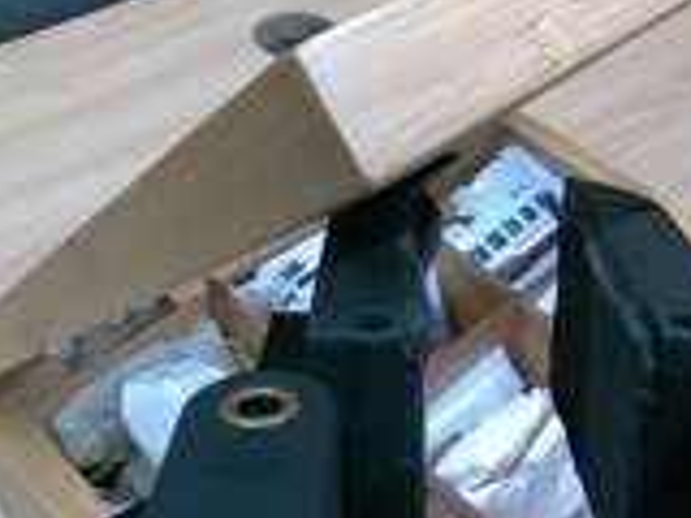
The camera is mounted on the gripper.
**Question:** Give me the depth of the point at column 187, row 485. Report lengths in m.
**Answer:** 0.066 m

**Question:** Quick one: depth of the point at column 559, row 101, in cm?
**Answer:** 50.2 cm

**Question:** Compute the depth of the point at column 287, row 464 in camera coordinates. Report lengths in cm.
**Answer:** 6.8 cm

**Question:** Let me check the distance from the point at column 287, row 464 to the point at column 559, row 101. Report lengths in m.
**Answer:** 0.461 m

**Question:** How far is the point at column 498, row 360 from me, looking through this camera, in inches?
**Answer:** 11.9 in

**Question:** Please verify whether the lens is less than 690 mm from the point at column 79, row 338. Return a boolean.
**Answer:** true

